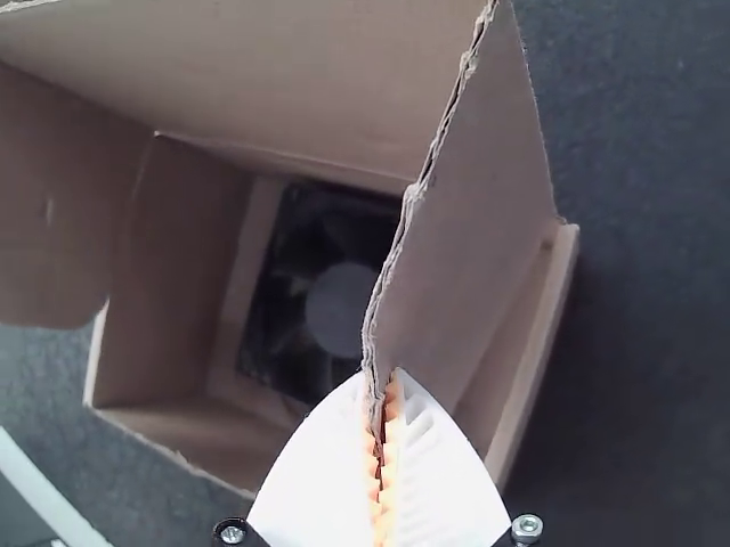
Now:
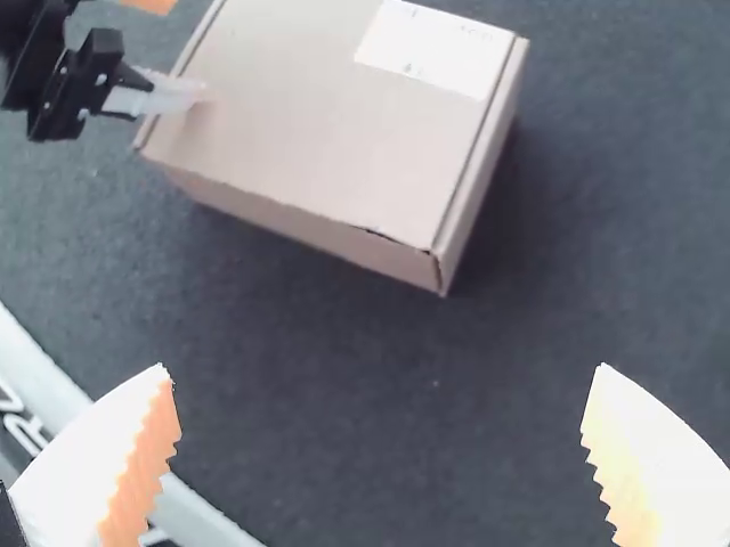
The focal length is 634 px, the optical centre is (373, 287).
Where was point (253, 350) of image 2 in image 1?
out of view
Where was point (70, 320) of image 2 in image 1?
[107, 506]
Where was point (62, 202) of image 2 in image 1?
[68, 377]
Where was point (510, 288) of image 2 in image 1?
[575, 494]
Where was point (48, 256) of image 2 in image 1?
[70, 436]
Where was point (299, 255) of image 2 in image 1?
hidden
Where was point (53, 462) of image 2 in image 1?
on the gripper
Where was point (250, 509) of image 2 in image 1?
out of view
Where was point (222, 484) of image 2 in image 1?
out of view
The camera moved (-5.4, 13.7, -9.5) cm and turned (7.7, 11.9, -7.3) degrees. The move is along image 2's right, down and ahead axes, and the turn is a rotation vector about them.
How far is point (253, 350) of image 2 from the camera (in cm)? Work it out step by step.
Same point in image 1: out of view, so can't triangulate
Depth by eye ~ 36.4 cm
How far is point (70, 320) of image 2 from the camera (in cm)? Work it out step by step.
Same point in image 1: (107, 506)
Lens distortion: too large to triangulate
Depth by eye ~ 38.5 cm
